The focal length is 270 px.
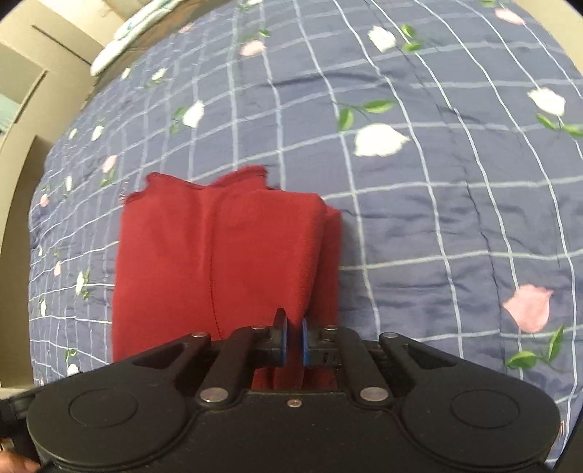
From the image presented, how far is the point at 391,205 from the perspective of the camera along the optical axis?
222 millimetres

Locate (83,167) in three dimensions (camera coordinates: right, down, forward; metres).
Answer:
(-0.551, -0.220, 0.526)

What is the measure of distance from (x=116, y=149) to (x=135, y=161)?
11.1 cm

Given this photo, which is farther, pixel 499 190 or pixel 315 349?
pixel 499 190

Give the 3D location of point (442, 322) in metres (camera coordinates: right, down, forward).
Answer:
(0.116, 0.056, 0.186)

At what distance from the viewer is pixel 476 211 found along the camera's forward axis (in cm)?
19.2

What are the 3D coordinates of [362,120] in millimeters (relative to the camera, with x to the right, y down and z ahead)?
(69, -134, 249)

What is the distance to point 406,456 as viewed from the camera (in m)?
0.036

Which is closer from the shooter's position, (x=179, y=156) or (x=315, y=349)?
(x=315, y=349)

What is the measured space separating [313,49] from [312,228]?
0.293m

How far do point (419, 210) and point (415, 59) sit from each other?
0.198m

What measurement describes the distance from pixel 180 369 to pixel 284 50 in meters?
0.411

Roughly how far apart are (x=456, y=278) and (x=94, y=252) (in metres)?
0.546

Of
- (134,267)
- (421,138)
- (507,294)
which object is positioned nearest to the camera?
(507,294)

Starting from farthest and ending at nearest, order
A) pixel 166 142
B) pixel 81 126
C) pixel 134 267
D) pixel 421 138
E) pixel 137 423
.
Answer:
1. pixel 81 126
2. pixel 166 142
3. pixel 134 267
4. pixel 421 138
5. pixel 137 423

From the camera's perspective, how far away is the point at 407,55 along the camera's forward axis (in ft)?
0.799

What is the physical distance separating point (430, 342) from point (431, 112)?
0.217m

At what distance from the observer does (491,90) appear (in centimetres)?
19.9

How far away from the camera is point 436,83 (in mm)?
225

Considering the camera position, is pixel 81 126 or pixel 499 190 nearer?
pixel 499 190

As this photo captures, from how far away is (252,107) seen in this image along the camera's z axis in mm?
319

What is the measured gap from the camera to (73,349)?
0.393 meters

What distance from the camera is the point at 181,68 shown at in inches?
16.45
